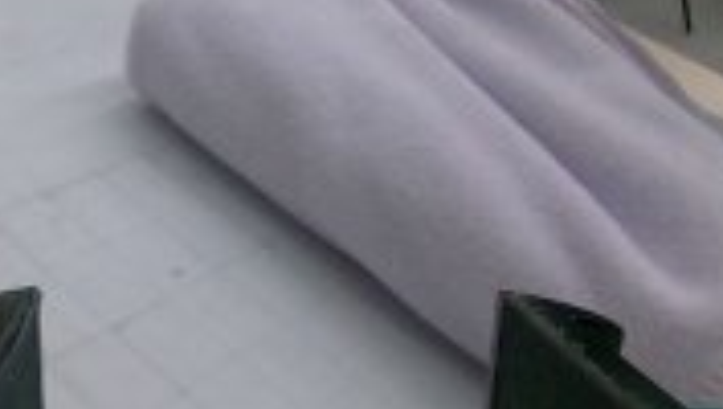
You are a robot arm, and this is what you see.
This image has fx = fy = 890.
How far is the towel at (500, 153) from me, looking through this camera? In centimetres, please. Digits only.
23.8
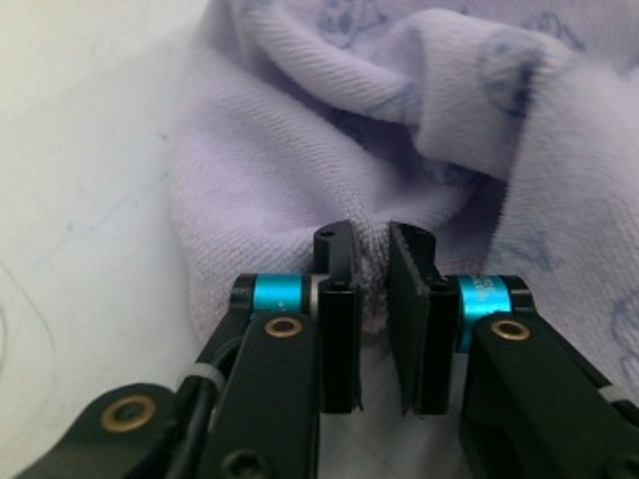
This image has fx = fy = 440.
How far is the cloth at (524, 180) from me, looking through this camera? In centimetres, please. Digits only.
8.9
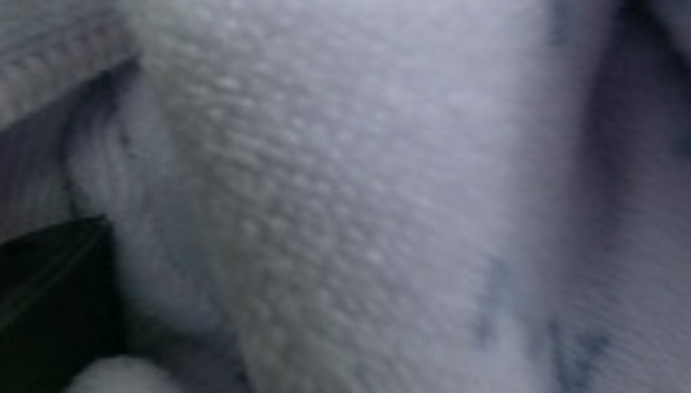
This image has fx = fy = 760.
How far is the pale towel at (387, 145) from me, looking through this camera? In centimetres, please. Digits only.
6.0
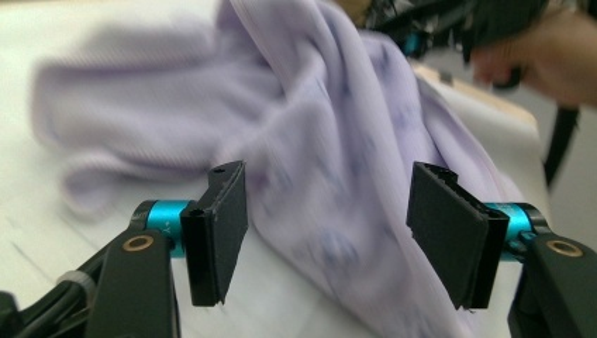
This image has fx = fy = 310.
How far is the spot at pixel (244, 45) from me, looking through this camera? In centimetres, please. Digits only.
19.1
